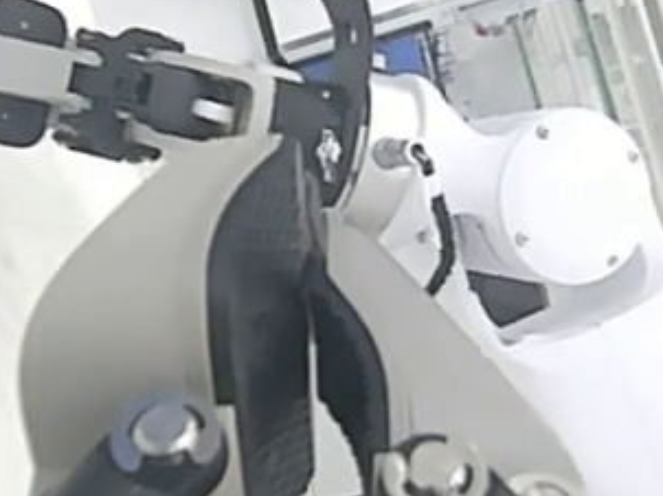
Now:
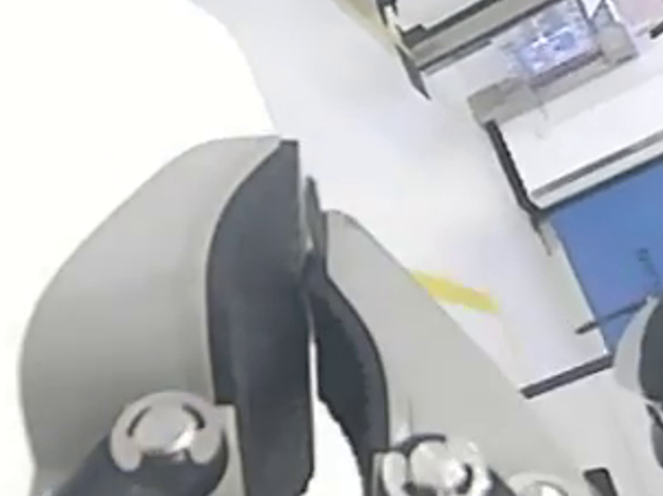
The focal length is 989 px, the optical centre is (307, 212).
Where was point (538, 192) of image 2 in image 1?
[288, 46]
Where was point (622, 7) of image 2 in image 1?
out of view
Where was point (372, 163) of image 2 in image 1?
out of view
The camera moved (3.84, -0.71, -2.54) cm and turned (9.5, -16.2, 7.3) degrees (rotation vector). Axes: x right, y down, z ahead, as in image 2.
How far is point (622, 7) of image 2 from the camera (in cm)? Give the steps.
Match in image 1: out of view, so can't triangulate
Estimated depth ~ 397.2 cm
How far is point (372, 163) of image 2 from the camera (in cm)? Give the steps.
Match in image 1: out of view, so can't triangulate
Estimated depth ~ 294.6 cm
